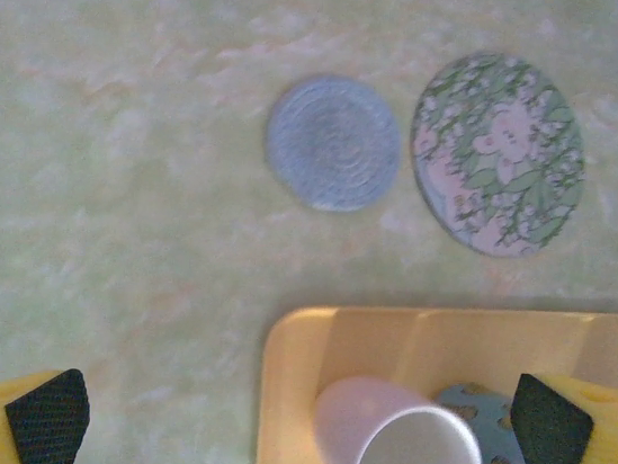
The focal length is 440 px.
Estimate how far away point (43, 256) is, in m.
0.286
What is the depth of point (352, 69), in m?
0.353
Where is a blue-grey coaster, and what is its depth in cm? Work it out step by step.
Location: (333, 135)
Edge pixels: (333, 76), (333, 211)
Size in pixels = 211 - 76 = 135 px
Physical size ≈ 10.5 cm
Depth = focal length · physical size / size in pixels = 440 · 10.5 / 135 = 34.2 cm
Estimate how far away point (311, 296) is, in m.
0.335
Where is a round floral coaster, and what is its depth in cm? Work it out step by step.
Location: (496, 146)
Edge pixels: (446, 68), (549, 240)
Size in pixels = √((549 - 446)² + (240 - 68)²) = 200 px
Physical size ≈ 18.0 cm
Depth = focal length · physical size / size in pixels = 440 · 18.0 / 200 = 39.6 cm
